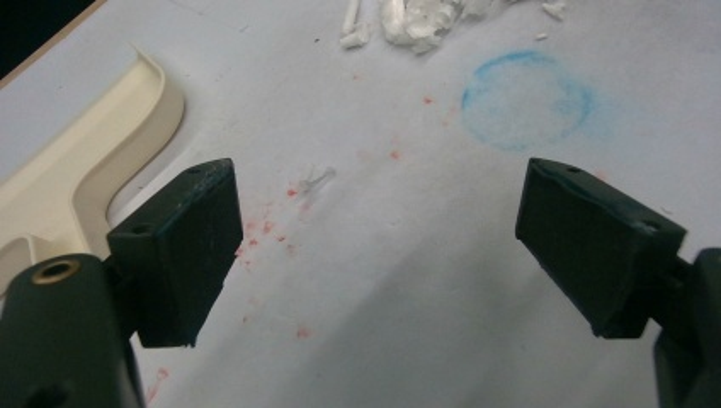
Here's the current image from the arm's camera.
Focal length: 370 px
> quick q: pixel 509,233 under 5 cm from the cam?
Nope
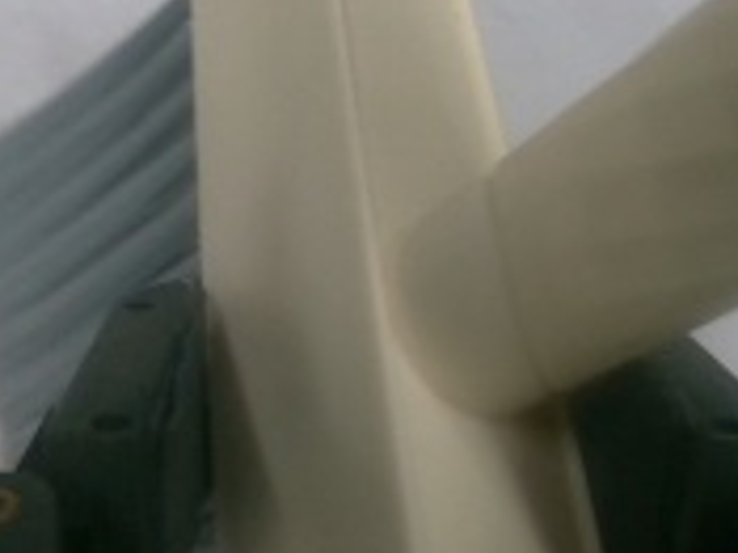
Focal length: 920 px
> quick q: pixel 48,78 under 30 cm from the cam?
Yep
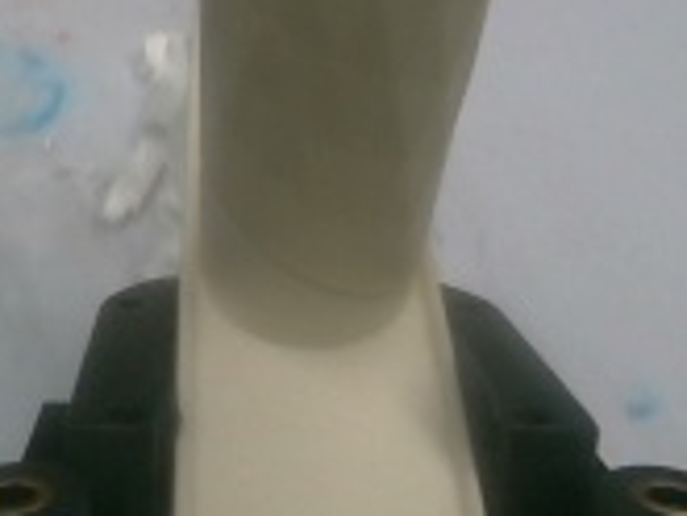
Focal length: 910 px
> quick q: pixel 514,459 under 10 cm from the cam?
Yep
